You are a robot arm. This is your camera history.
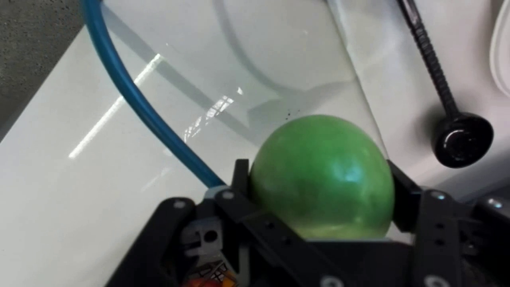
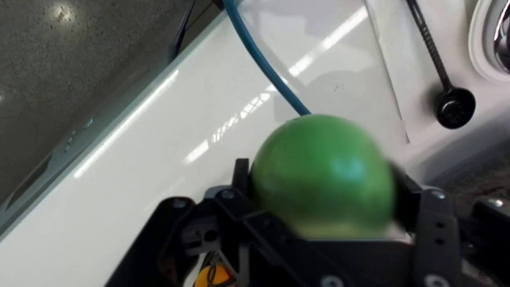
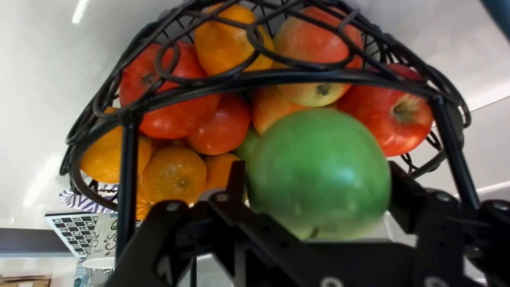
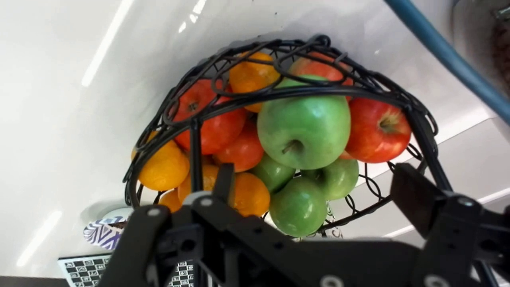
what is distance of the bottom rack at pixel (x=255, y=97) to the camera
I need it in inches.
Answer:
about 7 inches
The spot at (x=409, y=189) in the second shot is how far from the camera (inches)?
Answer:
about 5 inches
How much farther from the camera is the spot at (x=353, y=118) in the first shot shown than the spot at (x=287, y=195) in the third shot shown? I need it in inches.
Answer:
3 inches
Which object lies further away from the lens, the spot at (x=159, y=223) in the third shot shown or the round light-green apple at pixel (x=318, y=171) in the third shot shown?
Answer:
the round light-green apple at pixel (x=318, y=171) in the third shot shown
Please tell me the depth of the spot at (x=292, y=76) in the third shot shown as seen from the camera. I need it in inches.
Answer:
about 5 inches
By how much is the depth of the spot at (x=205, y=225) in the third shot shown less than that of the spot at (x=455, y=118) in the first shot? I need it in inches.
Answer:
3 inches
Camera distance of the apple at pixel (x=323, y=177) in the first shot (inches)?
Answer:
about 5 inches
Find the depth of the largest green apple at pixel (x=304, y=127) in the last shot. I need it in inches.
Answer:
about 8 inches
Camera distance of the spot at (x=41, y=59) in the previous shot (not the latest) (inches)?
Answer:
about 9 inches
